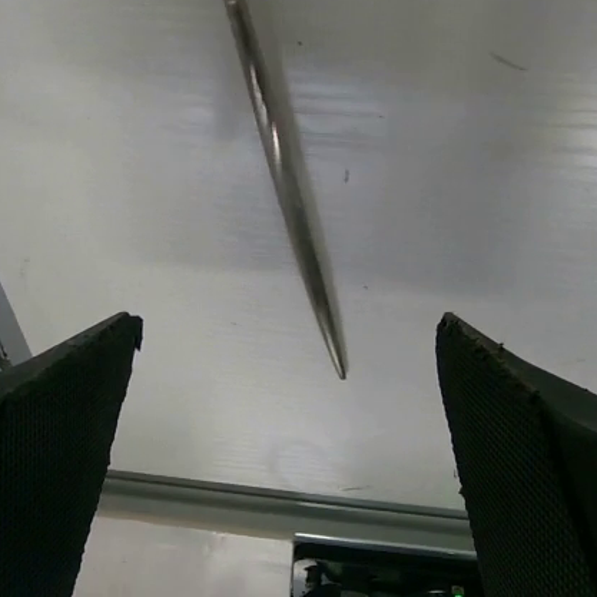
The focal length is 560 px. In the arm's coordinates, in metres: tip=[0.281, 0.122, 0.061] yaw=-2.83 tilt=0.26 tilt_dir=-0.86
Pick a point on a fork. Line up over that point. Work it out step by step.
Fork: at (275, 153)
Spot straight below the gripper: (303, 220)
Offset right in the image: about -0.008 m
Offset up in the image: about 0.025 m
Image right, in the arm's axes = (cos(yaw), sin(yaw)) = (cos(-2.83), sin(-2.83)) = (-0.952, -0.307)
Image up, in the arm's axes = (-sin(yaw), cos(yaw)) = (0.307, -0.952)
Move = offset right * image right + offset up * image up = -0.008 * (-0.952, -0.307) + 0.025 * (0.307, -0.952) = (0.015, -0.021) m
Target = tip + move = (0.281, 0.122) + (0.015, -0.021) = (0.296, 0.101) m
Length of the move = sqrt(0.015^2 + (-0.021)^2) = 0.026 m
Lined up to begin with (within 0.02 m)? 0.026 >= 0.02, so no
